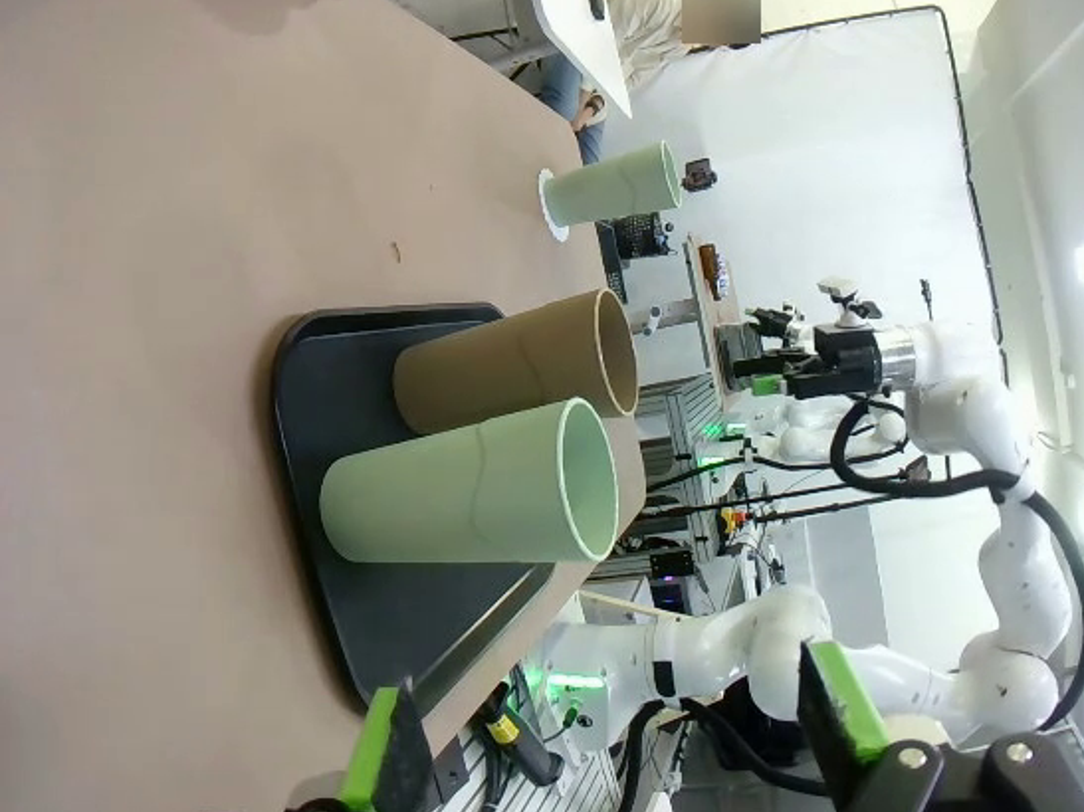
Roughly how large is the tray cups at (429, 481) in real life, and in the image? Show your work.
Real size: about 17.1 cm
Edge pixels: (324, 481), (617, 481)
Size in pixels = 617 - 324 = 293 px
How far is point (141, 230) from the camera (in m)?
0.28
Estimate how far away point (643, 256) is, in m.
2.86
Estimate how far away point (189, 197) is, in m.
0.31
